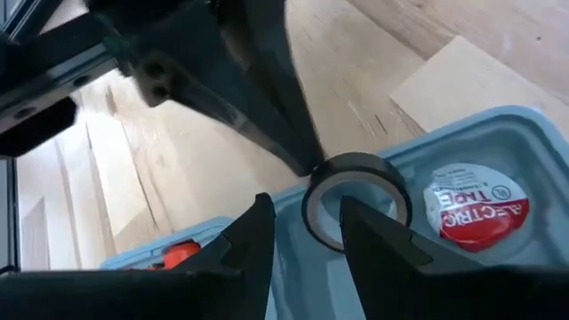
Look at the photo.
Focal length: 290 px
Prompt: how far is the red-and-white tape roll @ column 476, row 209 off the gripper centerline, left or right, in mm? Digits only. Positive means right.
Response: +60

